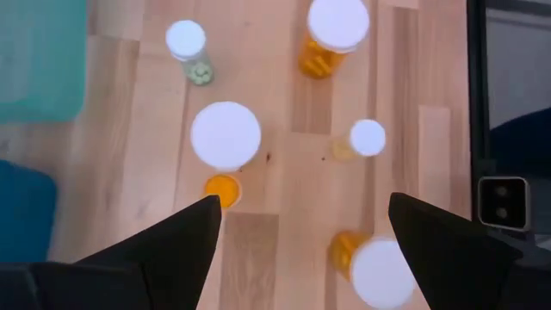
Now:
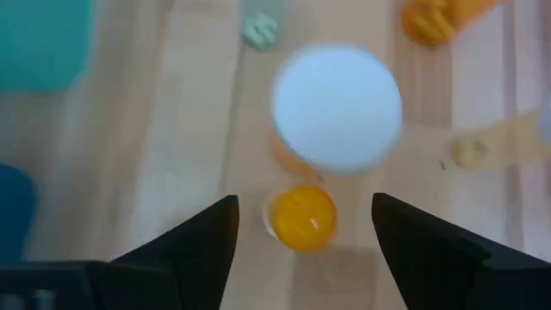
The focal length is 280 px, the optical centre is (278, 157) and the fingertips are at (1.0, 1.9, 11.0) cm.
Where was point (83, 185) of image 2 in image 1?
[87, 182]
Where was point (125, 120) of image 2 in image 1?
[111, 137]
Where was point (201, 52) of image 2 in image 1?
[160, 89]
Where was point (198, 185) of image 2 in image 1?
[162, 179]
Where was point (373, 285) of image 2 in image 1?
[275, 237]
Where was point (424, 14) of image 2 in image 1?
[312, 59]
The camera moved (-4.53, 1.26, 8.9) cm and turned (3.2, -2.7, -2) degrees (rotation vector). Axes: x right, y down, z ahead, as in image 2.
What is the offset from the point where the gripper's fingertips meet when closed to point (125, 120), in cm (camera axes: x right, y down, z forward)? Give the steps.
Match in image 1: (111, 137)
Lens distortion: small
With the camera's turn undone = (111, 137) rotated by (-3.2, 2.7, 2) degrees = (129, 148)
Disparity in y = 148 - 120 = 28 px
Pixels from centre = 148 - 157 = -9 px
Depth = (focal length × move down - pixels from centre × move ahead) / disparity = (280 × 1.26 - (-9) × 8.9) / 28 = (352.8 - (-80.1)) / 28 = 432.9 / 28 = 15.5 cm
Right of the camera = (x - centre x) × depth / focal length = (125 - 278) × 15.5 / 280 = -8.5 cm
Down from the camera = (y - centre y) × depth / focal length = (120 - 157) × 15.5 / 280 = -2.0 cm
Offset = (right, down, depth) - fingertips = (-8.5, -2.0, 15.5) - (1.0, 1.9, 11.0) = (-9.5, -3.9, 4.5) cm
Would the fingertips close on that exact spot? no
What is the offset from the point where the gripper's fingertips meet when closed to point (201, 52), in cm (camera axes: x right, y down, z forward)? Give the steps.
Match in image 1: (160, 89)
Lens distortion: small
With the camera's turn undone = (160, 89) rotated by (-3.2, 2.7, 2) degrees = (179, 103)
Disparity in y = 103 - 52 = 51 px
Pixels from centre = 103 - 157 = -54 px
Depth = (focal length × move down - pixels from centre × move ahead) / disparity = (280 × 1.26 - (-54) × 8.9) / 51 = (352.8 - (-480.6)) / 51 = 833.4 / 51 = 16.3 cm
Right of the camera = (x - centre x) × depth / focal length = (201 - 278) × 16.3 / 280 = -4.5 cm
Down from the camera = (y - centre y) × depth / focal length = (52 - 157) × 16.3 / 280 = -6.1 cm
Offset = (right, down, depth) - fingertips = (-4.5, -6.1, 16.3) - (1.0, 1.9, 11.0) = (-5.5, -8.0, 5.3) cm
Would the fingertips close on that exact spot? no
